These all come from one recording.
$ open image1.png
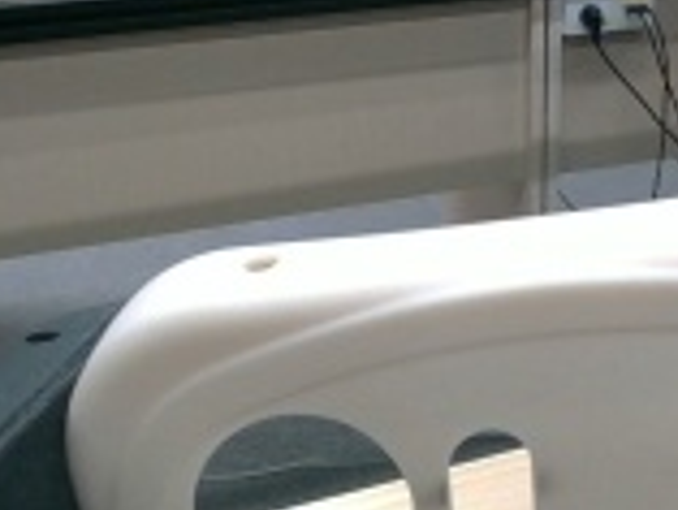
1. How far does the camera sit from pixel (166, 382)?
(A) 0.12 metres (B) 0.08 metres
B
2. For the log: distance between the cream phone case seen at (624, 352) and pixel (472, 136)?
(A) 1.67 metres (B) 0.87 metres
A
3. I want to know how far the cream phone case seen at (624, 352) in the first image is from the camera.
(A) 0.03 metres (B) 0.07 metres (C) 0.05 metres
B
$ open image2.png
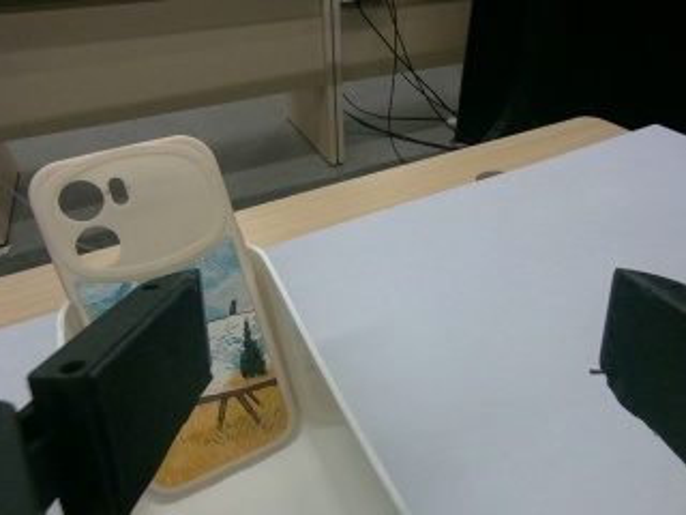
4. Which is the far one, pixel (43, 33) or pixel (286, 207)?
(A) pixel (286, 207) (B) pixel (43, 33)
B
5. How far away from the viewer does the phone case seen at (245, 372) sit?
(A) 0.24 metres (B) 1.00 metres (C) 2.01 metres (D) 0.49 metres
A
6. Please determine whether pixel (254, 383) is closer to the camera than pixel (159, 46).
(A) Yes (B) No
A
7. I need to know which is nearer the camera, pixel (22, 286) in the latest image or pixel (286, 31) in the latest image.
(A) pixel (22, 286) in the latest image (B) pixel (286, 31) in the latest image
A
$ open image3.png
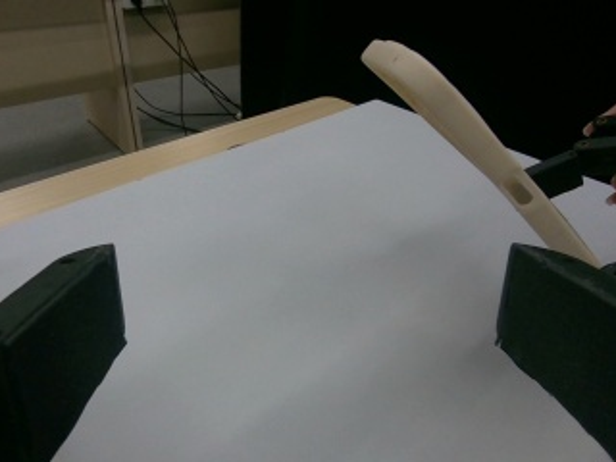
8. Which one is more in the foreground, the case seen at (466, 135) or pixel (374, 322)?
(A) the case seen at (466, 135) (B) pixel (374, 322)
A
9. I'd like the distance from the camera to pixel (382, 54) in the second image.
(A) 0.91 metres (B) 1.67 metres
B
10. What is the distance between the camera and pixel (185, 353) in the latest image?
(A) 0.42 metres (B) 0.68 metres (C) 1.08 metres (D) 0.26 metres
D
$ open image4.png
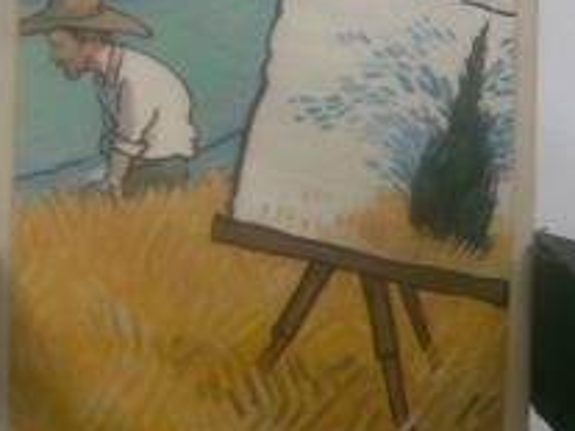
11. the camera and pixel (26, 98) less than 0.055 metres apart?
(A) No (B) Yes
A
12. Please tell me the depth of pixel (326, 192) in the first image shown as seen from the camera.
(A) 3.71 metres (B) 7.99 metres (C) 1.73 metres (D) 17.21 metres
C
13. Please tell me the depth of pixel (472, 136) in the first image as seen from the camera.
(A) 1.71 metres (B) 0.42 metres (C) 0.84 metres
A
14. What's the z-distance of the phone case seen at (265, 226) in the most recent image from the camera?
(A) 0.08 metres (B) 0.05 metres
A
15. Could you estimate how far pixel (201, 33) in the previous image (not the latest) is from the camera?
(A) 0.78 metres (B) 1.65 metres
B
